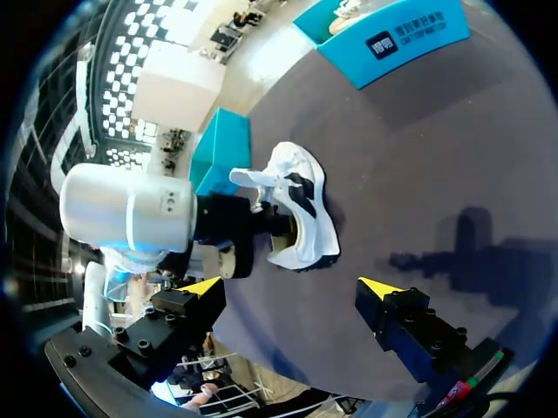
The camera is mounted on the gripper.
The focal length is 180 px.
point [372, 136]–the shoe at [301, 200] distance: 18 cm
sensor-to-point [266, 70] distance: 247 cm
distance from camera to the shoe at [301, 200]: 31 cm
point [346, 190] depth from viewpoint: 33 cm
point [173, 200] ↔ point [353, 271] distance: 29 cm
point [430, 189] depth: 22 cm
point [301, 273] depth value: 39 cm
